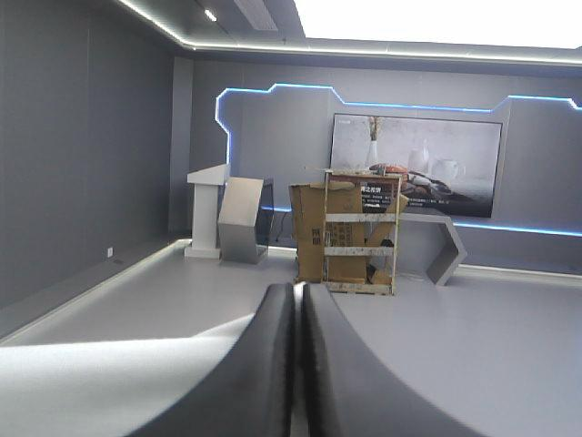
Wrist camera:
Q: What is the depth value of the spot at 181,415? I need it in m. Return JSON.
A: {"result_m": 0.07}
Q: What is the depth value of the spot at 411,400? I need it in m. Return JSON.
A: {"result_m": 0.07}
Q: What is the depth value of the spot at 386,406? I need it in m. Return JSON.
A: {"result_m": 0.07}
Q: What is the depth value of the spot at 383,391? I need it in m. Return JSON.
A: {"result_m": 0.08}
